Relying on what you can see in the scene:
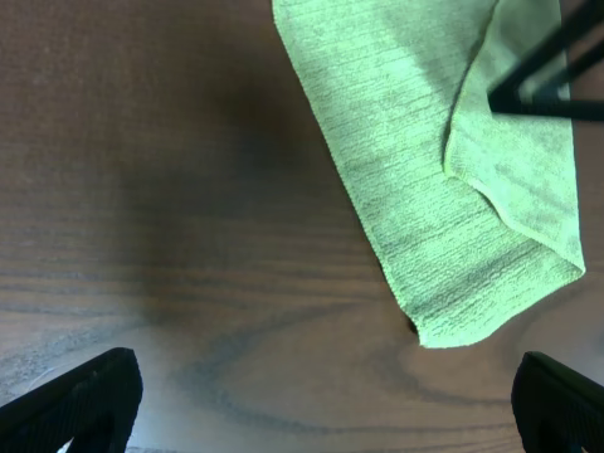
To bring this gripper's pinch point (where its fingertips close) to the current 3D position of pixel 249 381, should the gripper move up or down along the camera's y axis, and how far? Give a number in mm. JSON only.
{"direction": "down", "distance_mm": 50}

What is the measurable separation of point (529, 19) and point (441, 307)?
9.66 inches

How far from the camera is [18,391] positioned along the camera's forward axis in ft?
0.619

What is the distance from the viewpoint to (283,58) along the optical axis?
0.250 m

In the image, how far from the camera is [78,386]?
0.077 meters

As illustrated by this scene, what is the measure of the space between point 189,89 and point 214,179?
0.052 meters

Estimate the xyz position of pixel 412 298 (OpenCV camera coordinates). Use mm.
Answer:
(70, 46, 256)

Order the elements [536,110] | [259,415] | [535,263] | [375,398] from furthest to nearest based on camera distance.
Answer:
[535,263], [375,398], [259,415], [536,110]

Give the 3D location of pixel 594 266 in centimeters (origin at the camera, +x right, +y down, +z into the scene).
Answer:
(23.5, 3.2, 31.4)

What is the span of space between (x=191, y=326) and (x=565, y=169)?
29.9cm

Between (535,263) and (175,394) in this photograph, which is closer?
(175,394)

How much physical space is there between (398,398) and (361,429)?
0.096 feet

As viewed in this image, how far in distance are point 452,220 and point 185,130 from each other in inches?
7.02

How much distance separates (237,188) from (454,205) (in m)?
0.148

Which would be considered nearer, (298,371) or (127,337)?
(127,337)

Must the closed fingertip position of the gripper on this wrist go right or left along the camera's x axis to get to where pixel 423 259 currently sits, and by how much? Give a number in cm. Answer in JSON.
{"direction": "right", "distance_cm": 7.5}

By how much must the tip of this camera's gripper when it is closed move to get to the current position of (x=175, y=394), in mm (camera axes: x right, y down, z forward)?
(-68, 51, 113)

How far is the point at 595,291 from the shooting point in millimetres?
311

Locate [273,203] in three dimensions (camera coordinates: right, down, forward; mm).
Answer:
(-16, -13, 237)

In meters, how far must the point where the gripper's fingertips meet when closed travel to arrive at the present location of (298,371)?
0.143

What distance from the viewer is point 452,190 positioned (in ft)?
0.905

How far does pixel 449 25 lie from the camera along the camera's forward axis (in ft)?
0.963

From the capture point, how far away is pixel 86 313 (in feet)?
0.658

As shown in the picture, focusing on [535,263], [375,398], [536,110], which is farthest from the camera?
[535,263]

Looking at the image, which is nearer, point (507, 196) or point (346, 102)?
point (346, 102)

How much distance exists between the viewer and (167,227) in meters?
0.217

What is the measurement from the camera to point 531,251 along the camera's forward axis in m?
0.288
